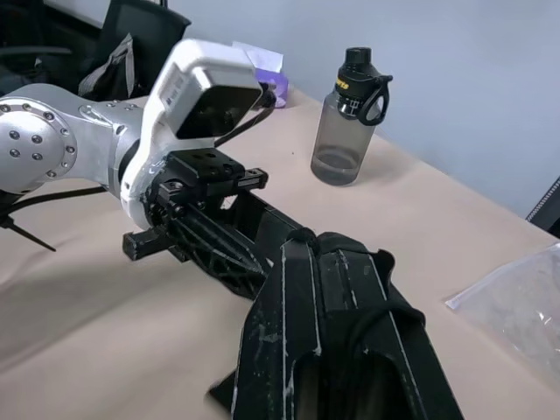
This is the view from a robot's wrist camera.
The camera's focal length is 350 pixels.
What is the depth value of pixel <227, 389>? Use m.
0.301
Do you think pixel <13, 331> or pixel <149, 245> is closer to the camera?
pixel <149, 245>
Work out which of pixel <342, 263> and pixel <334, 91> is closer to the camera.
pixel <342, 263>
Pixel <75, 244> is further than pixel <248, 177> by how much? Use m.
0.181
